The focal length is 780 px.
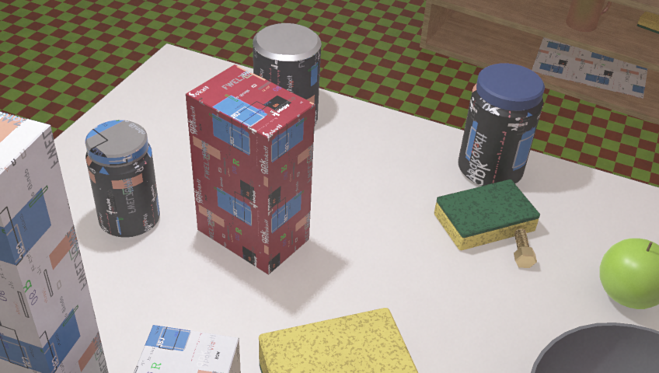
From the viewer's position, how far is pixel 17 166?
1.392ft

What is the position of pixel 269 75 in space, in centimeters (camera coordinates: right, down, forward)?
(-6.5, -11.9, 83.9)

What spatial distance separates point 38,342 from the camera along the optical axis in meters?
0.495

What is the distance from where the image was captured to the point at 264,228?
2.295 feet

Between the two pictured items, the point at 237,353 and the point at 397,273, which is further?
the point at 397,273

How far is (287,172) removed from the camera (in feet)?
2.230

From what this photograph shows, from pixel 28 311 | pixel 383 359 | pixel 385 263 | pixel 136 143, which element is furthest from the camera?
pixel 385 263

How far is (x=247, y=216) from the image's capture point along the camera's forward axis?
70.7 centimetres

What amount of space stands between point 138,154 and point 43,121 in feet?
4.263

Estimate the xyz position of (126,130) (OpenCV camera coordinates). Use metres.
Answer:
(-0.187, -0.051, 0.720)

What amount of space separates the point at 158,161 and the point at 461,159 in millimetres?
330

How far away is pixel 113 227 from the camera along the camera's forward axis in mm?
749

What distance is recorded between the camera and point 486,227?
765mm

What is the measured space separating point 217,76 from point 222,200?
11.3 cm

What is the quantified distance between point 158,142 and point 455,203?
0.336 meters

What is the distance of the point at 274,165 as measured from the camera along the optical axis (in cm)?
65.6

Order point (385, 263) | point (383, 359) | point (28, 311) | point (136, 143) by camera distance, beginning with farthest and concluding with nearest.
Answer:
point (385, 263) > point (136, 143) > point (383, 359) > point (28, 311)

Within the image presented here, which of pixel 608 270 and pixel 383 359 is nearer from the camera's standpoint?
pixel 383 359

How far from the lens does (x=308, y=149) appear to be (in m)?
0.692

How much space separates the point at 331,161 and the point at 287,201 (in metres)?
0.174

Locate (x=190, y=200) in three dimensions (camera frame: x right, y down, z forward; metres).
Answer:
(-0.144, 0.014, 0.809)

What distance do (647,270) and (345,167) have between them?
32.7 centimetres
